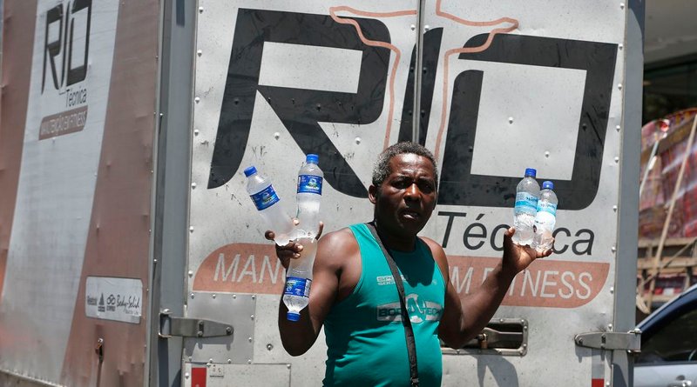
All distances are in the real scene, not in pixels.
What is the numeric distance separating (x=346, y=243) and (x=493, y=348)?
1.33 meters

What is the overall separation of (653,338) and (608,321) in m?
3.47

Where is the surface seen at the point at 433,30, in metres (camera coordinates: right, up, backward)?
(0.36, 0.70, -4.72)

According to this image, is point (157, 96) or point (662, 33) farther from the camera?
point (662, 33)

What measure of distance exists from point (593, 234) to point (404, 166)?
55.9 inches

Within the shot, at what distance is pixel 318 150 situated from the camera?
4.56 metres

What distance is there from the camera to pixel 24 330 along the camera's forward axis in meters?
6.00

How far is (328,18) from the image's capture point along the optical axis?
4.61 metres

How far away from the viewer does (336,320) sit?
3670 mm

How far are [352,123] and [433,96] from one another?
1.25ft

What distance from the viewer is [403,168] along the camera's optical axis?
380cm

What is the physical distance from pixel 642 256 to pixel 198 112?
26.5ft

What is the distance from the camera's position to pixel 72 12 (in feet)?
17.9

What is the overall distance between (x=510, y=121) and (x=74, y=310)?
7.43 feet

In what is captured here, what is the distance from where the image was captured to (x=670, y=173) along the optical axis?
11.8 metres

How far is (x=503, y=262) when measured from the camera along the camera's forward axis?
400 cm

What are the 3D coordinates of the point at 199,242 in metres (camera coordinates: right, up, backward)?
(-0.60, -0.20, -4.41)

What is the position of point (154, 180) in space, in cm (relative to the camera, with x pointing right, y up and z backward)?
(-78, 5, -441)

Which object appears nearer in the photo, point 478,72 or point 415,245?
point 415,245

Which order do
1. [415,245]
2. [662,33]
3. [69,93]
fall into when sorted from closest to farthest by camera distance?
[415,245] < [69,93] < [662,33]

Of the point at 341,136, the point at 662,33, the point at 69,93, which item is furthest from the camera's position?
the point at 662,33

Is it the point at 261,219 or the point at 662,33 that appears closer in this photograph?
the point at 261,219

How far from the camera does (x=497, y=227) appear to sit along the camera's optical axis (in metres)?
4.76
